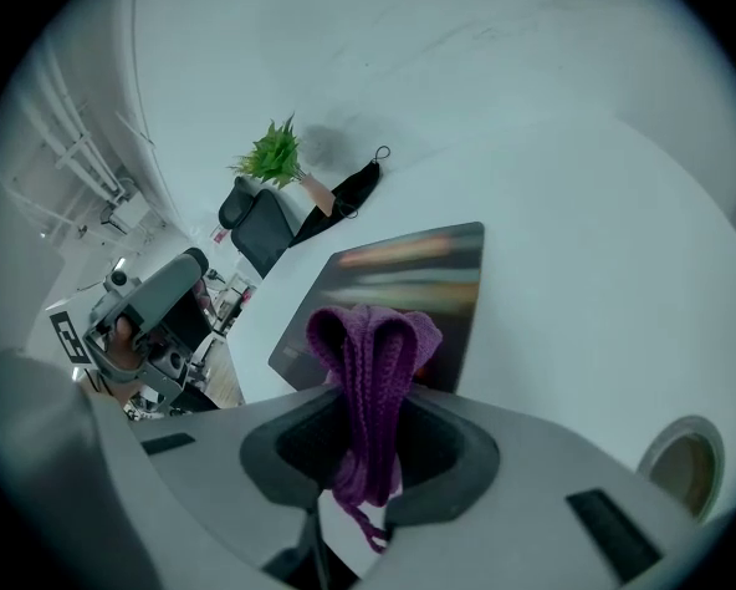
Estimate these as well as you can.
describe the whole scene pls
A wide fisheye view looks past a grey gripper with dark jaws pinching a bunched purple textile over a white table. A dark mat with blurred light streaks lies beneath it, with a small green plant and a black item with a cord loop further back. To the left is a room with a black office chair, some equipment with a black-and-white marker, and exposed pipes or beams overhead.
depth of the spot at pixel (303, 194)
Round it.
Somewhere near 72cm.
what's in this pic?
A gripper is holding a folded purple fabric item above a white table with a dark, streaky-patterned mat, a potted plant and a black pouch-like item on it.
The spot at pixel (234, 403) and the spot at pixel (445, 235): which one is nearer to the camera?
That's the spot at pixel (445, 235).
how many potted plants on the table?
Just one.
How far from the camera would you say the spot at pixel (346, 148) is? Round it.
45cm, roughly.
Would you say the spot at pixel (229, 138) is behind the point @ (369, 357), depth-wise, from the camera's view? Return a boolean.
true
